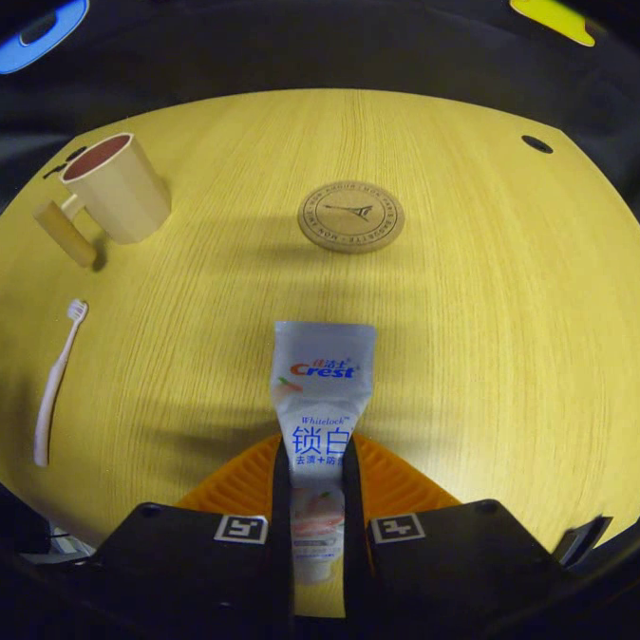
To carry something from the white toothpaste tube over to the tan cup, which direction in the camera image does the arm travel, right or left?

Left

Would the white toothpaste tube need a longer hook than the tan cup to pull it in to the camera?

No

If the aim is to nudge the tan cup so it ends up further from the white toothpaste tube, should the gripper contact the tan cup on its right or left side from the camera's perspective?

Right

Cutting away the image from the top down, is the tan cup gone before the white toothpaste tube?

Yes

